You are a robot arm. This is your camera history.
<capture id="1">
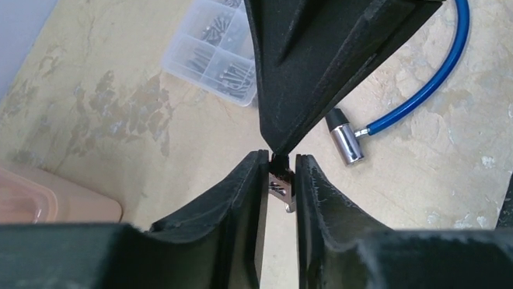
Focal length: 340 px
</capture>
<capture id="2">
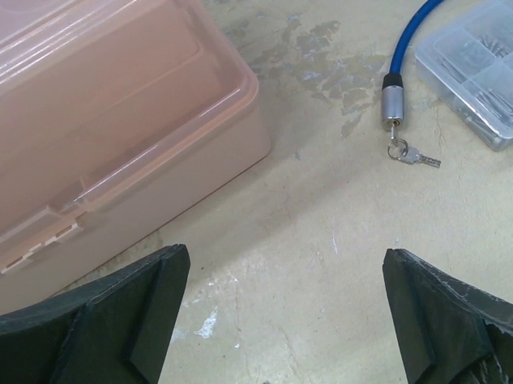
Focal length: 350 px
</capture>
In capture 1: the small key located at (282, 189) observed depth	6.1in
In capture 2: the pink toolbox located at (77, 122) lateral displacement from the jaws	5.5in to the left
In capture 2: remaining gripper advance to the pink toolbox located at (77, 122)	4.1in
